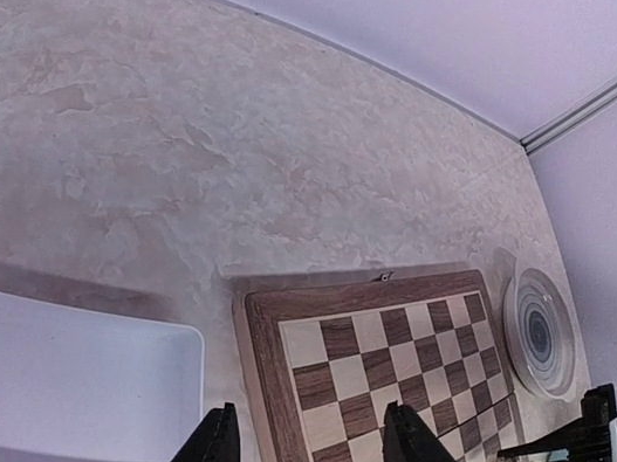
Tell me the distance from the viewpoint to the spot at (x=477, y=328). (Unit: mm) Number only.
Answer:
393
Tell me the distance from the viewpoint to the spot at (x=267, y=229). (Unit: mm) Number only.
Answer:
332
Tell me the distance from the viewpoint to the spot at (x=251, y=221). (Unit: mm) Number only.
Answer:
326
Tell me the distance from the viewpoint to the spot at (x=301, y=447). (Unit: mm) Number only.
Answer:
245
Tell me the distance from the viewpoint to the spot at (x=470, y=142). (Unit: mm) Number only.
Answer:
610
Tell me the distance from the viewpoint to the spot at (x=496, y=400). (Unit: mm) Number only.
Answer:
367
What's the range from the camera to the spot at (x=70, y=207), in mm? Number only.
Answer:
248
